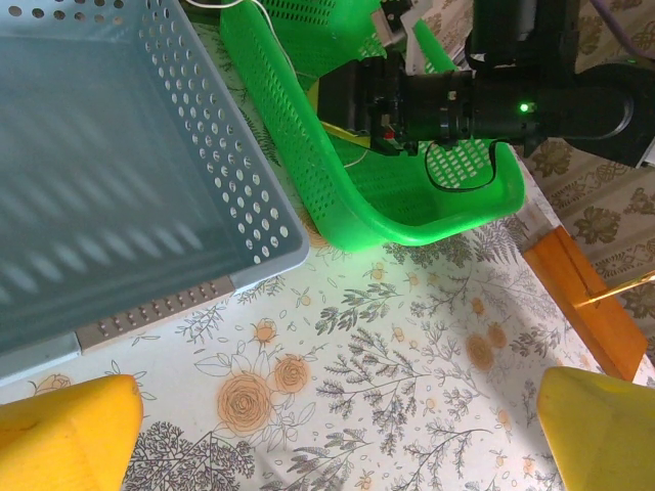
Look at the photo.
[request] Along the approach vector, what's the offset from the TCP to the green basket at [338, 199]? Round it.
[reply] about 24 centimetres
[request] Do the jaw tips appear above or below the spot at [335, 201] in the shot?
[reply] below
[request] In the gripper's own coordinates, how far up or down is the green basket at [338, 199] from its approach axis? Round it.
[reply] 4 centimetres down
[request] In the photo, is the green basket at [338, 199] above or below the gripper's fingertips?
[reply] above
